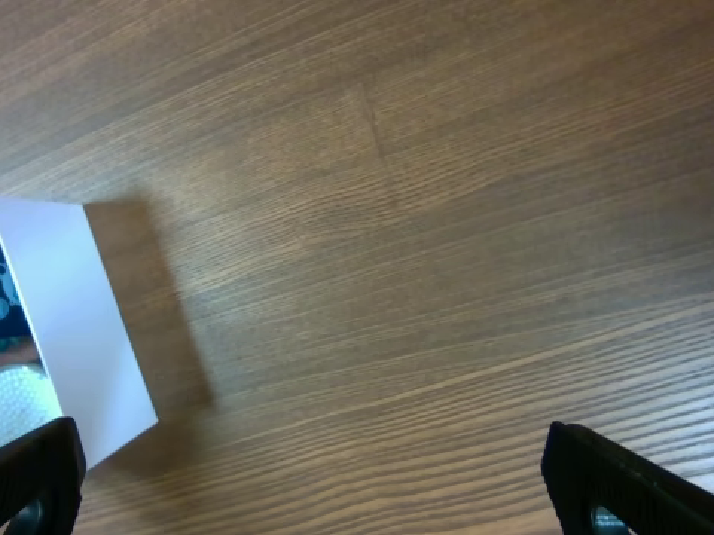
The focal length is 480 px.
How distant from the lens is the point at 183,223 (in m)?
0.369

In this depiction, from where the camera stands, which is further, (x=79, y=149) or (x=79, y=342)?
(x=79, y=149)

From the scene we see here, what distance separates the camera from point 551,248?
33.6 cm

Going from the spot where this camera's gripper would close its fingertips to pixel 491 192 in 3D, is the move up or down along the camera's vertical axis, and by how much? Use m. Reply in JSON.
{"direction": "up", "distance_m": 0.086}

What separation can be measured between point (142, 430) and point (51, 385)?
3.52 inches

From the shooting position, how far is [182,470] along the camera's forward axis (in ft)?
1.245

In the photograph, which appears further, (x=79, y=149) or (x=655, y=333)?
(x=79, y=149)

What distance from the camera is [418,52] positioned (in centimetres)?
34.1

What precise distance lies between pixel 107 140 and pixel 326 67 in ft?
0.607

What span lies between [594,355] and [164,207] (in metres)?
0.331

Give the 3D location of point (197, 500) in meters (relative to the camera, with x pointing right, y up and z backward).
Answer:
(-0.129, -0.187, -0.379)

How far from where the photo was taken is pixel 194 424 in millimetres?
376

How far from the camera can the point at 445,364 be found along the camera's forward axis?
0.349 m

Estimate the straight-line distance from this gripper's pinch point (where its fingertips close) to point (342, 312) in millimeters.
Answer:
262

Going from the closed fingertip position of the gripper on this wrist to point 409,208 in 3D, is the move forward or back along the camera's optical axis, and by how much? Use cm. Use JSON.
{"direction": "forward", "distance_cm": 25.2}

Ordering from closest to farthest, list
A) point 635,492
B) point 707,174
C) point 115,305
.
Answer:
point 635,492 < point 707,174 < point 115,305

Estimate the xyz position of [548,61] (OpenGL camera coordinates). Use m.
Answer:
(0.128, 0.138, -0.331)

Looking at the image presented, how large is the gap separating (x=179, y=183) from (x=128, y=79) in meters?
0.094

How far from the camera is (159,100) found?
36.7cm

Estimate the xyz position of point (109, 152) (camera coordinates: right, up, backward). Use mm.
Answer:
(-200, 93, -375)

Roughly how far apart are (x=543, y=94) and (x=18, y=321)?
0.400 m

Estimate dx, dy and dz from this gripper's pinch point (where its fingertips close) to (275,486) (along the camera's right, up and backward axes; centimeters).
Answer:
(-5.7, -13.5, -27.5)

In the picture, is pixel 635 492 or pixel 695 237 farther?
pixel 695 237

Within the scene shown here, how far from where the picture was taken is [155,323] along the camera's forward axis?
376 mm

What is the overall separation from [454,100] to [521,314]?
155mm

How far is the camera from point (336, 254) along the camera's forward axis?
35.5 cm

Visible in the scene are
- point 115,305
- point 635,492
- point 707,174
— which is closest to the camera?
point 635,492
